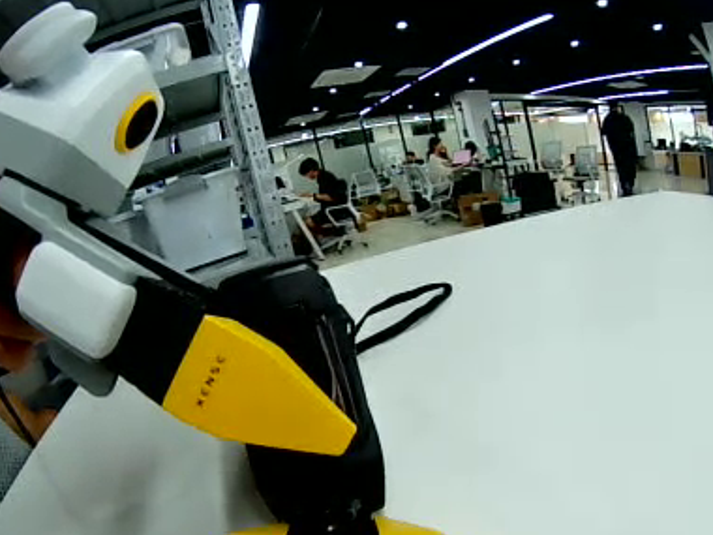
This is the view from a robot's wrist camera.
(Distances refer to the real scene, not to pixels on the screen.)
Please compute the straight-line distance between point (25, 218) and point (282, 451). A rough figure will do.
11 cm
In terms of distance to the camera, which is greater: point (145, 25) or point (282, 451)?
Point (145, 25)
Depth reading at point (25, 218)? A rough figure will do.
9 cm
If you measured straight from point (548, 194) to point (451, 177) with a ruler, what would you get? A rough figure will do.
126 cm
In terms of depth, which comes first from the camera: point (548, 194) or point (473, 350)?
Point (473, 350)
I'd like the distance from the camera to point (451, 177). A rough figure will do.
490 cm
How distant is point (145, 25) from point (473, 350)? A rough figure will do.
174 cm
